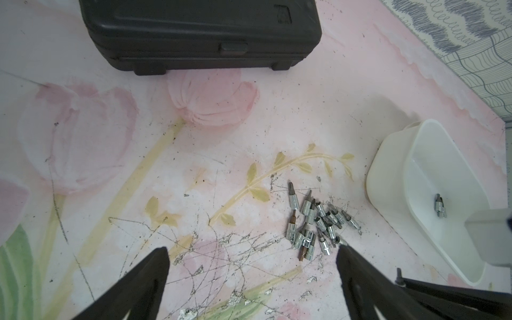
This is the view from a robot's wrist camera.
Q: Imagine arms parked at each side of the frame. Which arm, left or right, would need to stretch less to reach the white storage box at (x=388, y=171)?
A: right
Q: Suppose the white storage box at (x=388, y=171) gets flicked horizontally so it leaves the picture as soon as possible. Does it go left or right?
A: right
